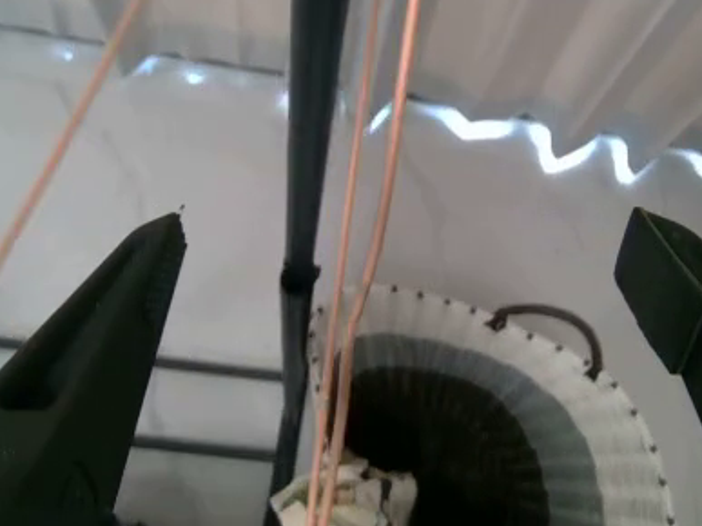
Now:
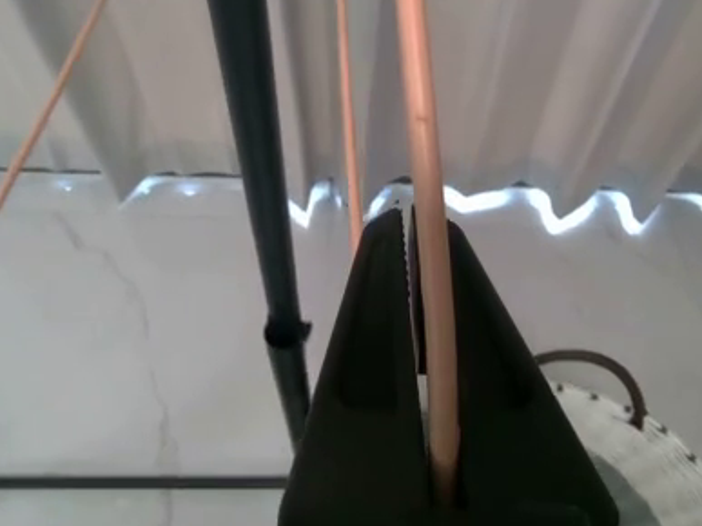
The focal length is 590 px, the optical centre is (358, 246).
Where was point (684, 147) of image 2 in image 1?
[692, 109]
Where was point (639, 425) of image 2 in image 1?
[594, 378]
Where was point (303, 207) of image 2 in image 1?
hidden
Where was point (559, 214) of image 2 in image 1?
[557, 154]
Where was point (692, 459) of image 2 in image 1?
[633, 413]
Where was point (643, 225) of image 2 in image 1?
[635, 176]
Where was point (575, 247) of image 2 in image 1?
[566, 189]
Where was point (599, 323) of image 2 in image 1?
[574, 265]
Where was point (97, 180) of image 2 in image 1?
[99, 51]
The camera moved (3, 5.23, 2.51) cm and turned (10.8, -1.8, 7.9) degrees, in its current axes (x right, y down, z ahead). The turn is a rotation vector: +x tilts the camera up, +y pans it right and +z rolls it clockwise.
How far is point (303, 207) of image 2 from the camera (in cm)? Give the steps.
In image 1: hidden, so can't triangulate
Depth by eye ≈ 136.1 cm
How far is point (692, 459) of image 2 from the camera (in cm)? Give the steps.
In image 1: (633, 413)
Lens distortion: small
Corrected for the turn = (633, 413) rotated by (-10.8, 1.8, -7.9) degrees = (707, 499)
Parallax in y = 499 − 459 = 40 px
Pixels from centre = 499 − 246 = 253 px
Depth = (focal length × move down − pixels from centre × move ahead) / parallax = (590 × 5.23 − 253 × 2.51) / 40 = (3085.7 − 635.03) / 40 = 2450.67 / 40 = 61.3 cm
